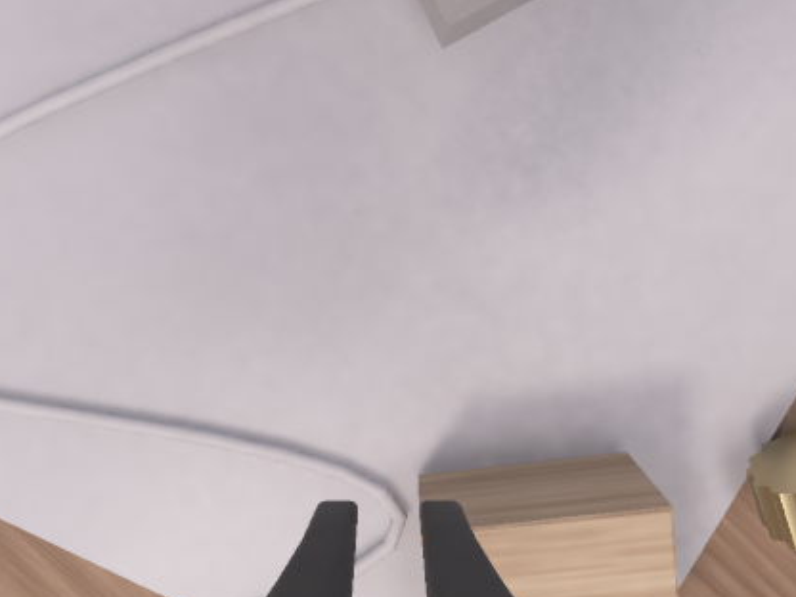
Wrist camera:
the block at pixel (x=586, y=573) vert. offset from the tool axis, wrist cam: down by 0.034 metres
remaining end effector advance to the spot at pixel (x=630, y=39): 0.091 metres
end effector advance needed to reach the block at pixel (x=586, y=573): 0.046 metres
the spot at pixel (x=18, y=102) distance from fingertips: 0.155 metres
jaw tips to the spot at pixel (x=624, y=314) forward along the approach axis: 0.089 metres
